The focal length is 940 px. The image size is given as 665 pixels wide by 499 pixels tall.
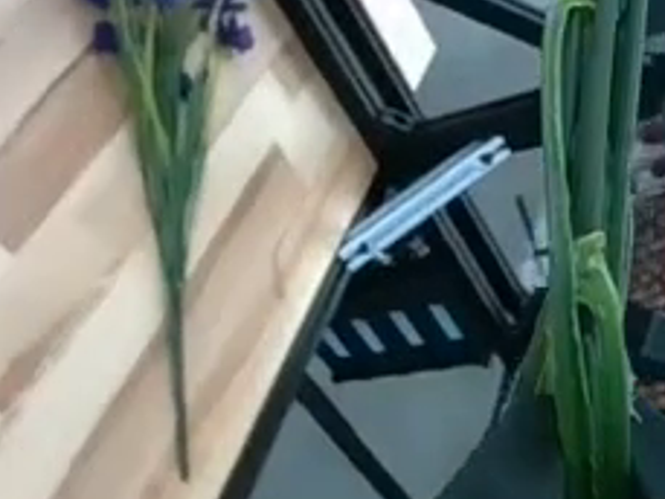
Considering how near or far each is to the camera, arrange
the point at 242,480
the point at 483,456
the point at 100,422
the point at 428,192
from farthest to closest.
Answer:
the point at 428,192
the point at 242,480
the point at 100,422
the point at 483,456

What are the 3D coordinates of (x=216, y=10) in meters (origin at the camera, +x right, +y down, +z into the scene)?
(-0.070, -0.150, 0.619)

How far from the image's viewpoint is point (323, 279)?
0.687 meters

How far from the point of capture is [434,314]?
864 mm

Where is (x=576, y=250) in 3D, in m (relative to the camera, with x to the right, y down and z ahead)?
(0.025, 0.000, 0.093)

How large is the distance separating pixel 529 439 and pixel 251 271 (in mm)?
545

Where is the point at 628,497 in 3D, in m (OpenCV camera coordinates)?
(0.026, 0.022, 0.079)

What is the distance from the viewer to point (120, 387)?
0.528 meters

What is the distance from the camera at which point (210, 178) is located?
61.2cm

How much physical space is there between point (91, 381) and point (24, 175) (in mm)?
110

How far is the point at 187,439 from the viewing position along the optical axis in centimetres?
55.8

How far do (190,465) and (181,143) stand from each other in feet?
0.617

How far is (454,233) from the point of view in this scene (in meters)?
0.819

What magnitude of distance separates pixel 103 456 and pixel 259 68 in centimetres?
29.3

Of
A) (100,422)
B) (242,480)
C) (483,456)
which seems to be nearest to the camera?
(483,456)

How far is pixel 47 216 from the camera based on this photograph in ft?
1.682

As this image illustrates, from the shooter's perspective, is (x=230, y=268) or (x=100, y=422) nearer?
(x=100, y=422)

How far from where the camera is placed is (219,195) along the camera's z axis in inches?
24.27

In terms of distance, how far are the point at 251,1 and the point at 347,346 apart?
0.374 m

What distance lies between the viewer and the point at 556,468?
82 mm

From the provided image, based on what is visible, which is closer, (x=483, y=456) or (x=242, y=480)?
(x=483, y=456)

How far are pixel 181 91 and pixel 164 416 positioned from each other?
7.55 inches

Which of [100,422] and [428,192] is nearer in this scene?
[100,422]
